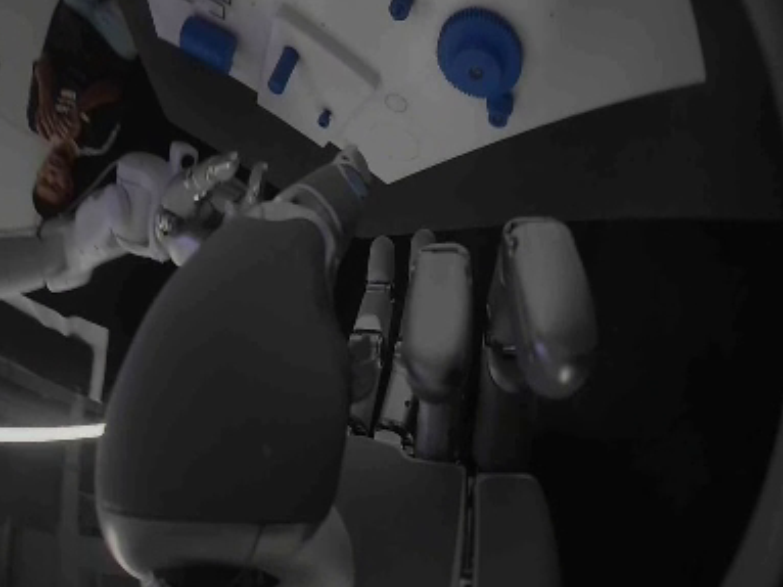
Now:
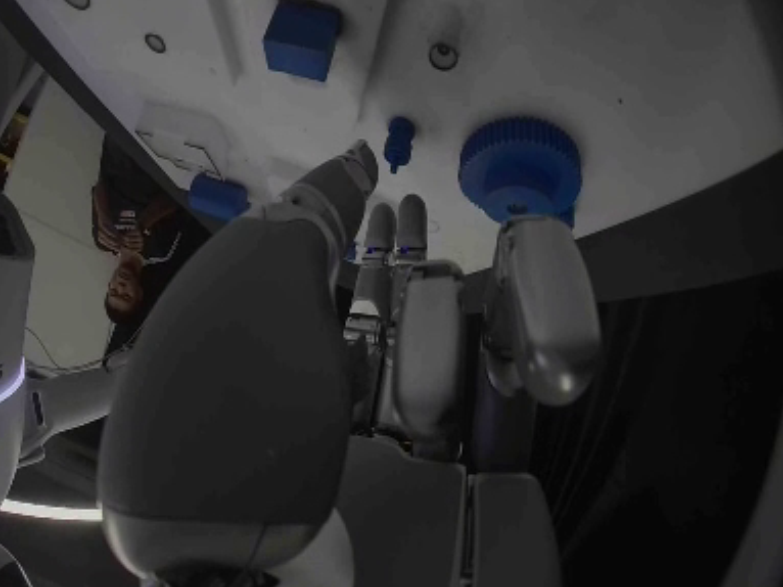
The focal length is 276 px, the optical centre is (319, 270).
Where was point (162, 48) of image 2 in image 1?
out of view
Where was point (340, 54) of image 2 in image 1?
out of view
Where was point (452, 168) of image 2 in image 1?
[434, 39]
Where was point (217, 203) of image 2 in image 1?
[209, 42]
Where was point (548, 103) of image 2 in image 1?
[507, 2]
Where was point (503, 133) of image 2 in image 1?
[475, 13]
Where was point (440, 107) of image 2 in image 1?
out of view
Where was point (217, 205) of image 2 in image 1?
[208, 44]
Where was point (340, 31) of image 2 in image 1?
out of view
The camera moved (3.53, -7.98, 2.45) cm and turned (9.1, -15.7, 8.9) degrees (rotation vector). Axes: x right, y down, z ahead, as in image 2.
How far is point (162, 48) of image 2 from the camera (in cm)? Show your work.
Same point in image 1: out of view, so can't triangulate
Depth by eye ~ 10.7 cm
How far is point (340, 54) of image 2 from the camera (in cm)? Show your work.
Same point in image 1: out of view, so can't triangulate
Depth by eye ~ 9.1 cm
